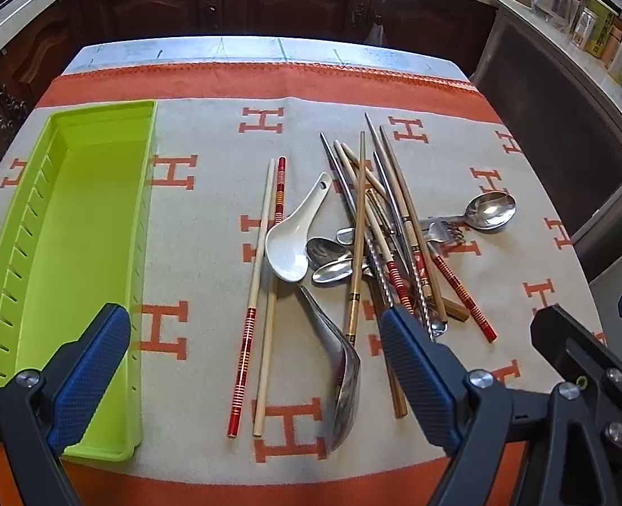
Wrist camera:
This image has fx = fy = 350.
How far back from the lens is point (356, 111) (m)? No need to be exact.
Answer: The camera is 0.39 meters from point (356, 111).
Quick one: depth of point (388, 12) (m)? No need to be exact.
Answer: It's 0.71 meters away.
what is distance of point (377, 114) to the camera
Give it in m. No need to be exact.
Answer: About 0.39 meters from the camera.
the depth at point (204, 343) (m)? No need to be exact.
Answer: It's 0.23 meters away.
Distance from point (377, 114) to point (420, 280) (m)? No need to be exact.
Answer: 0.23 meters or so.
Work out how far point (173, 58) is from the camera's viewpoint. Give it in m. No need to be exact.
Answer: The camera is 0.41 meters from point (173, 58).
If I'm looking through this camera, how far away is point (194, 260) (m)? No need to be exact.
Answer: Maybe 0.26 meters.
